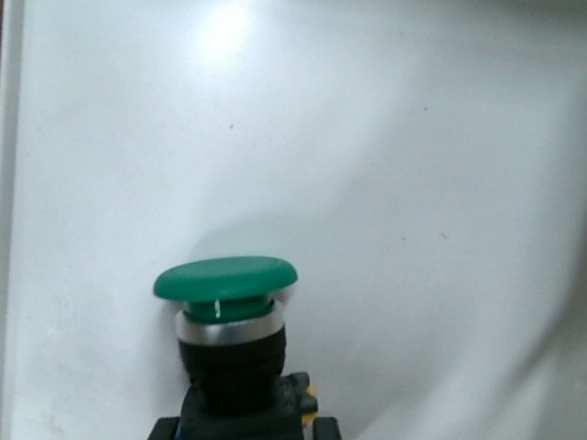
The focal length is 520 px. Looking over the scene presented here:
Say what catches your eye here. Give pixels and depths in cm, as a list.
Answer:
- button [226, 283]: 13.7 cm

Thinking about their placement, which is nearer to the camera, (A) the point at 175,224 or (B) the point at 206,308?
(B) the point at 206,308

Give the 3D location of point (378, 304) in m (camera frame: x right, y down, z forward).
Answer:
(0.032, 0.032, 0.192)

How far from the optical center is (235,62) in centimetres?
18.1

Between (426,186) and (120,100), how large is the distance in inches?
4.41

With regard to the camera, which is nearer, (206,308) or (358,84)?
(206,308)

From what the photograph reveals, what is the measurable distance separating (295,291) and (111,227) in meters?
0.07

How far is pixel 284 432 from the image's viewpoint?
0.428 feet

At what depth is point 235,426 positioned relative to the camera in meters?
0.13

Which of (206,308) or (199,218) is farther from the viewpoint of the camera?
(199,218)

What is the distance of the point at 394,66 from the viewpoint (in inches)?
7.23

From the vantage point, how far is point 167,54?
18.0 centimetres

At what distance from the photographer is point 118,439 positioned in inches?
7.54

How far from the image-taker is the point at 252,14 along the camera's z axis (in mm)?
180

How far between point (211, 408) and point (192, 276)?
36 mm

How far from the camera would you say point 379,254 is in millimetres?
191

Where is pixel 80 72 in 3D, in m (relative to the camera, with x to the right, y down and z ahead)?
(-0.074, -0.051, 0.179)

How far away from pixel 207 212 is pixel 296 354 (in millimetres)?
63
